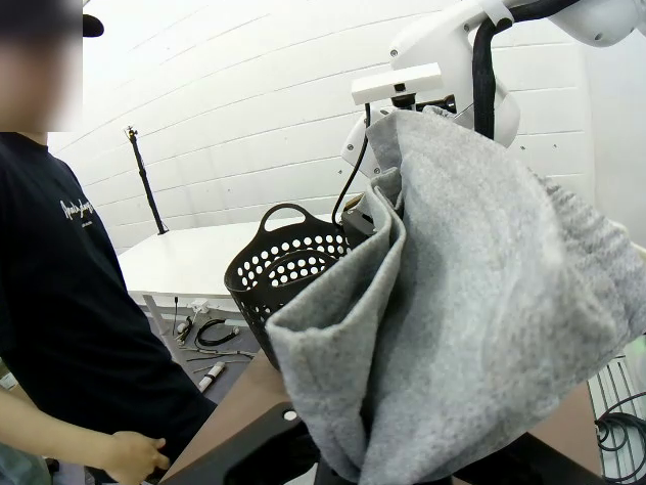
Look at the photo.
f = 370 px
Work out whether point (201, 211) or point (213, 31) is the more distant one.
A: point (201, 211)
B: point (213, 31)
A: point (201, 211)
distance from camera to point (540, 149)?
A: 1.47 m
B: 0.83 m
A: 1.47 m
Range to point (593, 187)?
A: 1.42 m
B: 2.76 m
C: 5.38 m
A: 1.42 m
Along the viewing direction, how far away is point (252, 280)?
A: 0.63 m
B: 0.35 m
A: 0.63 m
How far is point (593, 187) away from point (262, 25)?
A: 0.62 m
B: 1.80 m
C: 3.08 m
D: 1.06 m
B: 1.80 m
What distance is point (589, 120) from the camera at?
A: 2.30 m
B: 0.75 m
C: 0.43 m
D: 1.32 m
D: 1.32 m
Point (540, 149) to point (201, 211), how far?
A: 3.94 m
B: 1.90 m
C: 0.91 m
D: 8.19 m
B: 1.90 m
